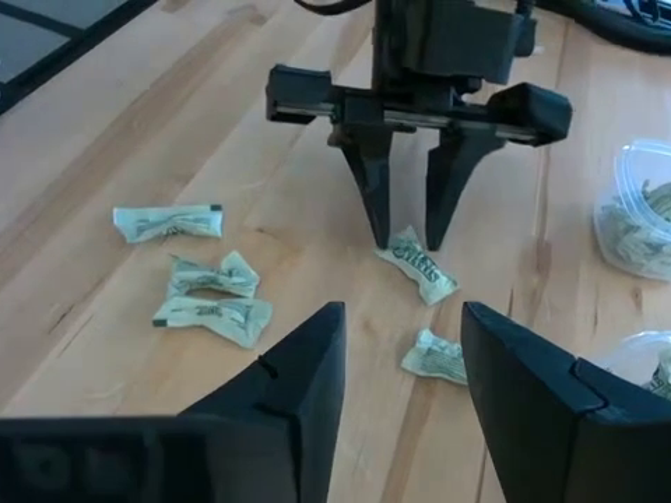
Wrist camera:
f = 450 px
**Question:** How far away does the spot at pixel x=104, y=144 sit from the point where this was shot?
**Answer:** Approx. 318 mm

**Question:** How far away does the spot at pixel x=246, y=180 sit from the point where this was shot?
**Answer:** Approx. 312 mm

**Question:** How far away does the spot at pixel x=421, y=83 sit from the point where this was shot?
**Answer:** Approx. 250 mm

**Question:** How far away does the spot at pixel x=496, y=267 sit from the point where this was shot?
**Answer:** Approx. 291 mm

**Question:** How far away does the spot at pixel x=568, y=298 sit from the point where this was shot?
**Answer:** Approx. 282 mm

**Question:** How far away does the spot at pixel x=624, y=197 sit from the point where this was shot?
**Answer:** Approx. 268 mm

